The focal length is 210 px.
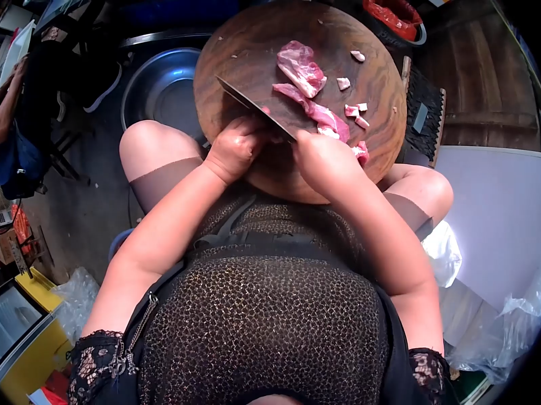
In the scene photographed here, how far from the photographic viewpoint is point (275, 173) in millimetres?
391

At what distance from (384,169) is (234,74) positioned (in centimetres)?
37.2

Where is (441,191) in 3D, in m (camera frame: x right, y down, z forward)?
(0.358, -0.018, 0.324)

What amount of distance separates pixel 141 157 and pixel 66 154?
0.73m

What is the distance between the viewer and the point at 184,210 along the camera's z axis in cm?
28.8

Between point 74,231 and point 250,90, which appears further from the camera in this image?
point 74,231

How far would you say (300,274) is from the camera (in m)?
0.21

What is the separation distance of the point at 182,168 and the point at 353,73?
0.40 meters

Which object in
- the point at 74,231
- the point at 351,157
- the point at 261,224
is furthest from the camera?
the point at 74,231

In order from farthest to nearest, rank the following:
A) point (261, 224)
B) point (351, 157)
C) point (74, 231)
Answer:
point (74, 231), point (261, 224), point (351, 157)

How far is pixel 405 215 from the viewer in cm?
35.6

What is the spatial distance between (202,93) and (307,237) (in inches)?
12.68

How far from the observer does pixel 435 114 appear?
0.49m

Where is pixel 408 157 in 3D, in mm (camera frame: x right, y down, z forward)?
(612, -188, 753)

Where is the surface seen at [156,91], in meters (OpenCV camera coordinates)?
(-0.425, -0.426, 0.621)

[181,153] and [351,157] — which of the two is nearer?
[351,157]

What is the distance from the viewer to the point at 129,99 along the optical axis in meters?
0.55

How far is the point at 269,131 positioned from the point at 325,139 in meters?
0.12

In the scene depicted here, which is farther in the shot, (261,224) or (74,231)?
(74,231)

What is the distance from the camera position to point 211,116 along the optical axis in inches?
14.03

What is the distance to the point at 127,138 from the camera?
0.961 ft

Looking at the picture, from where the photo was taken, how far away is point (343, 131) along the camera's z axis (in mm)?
371

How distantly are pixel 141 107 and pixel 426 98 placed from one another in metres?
1.03
